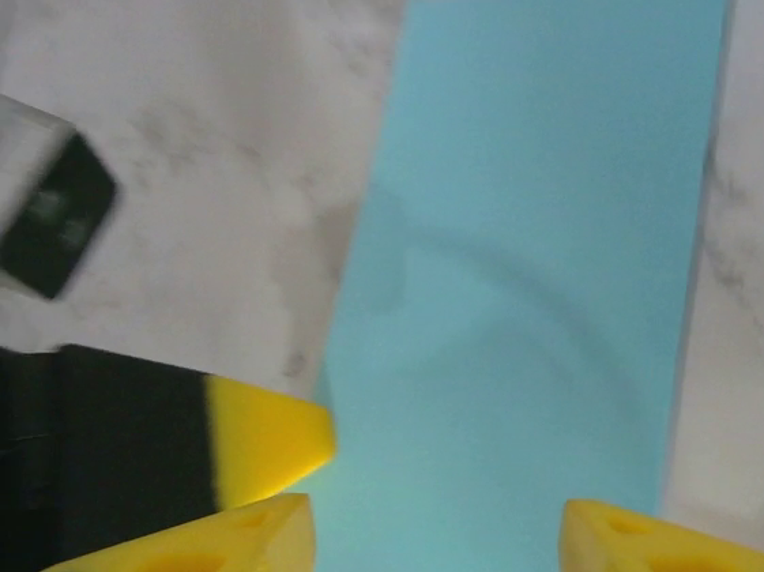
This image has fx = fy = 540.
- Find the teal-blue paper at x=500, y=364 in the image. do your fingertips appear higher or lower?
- The fingertips are lower in the image.
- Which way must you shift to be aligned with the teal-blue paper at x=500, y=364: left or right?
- Looks like right.
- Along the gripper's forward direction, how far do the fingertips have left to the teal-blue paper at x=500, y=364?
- That'd be 0.063 meters.
